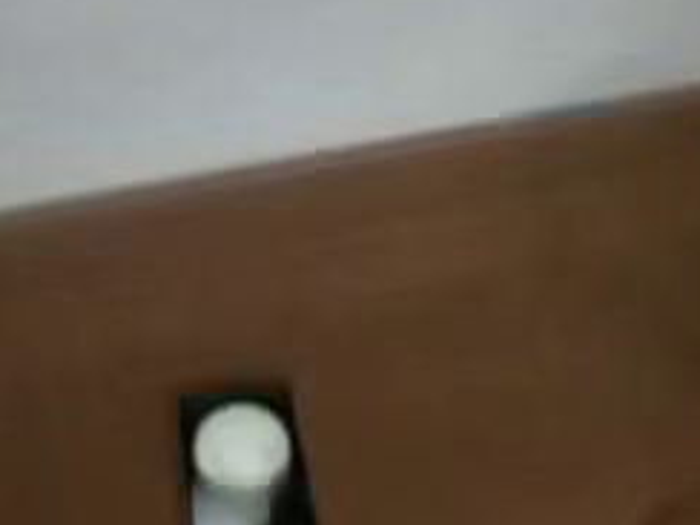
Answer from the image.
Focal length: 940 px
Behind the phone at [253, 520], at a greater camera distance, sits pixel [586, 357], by 95 mm.
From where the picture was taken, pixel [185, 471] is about 537 mm away.
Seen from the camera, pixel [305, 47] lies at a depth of 650 mm.
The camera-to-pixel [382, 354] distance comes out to 606 mm.
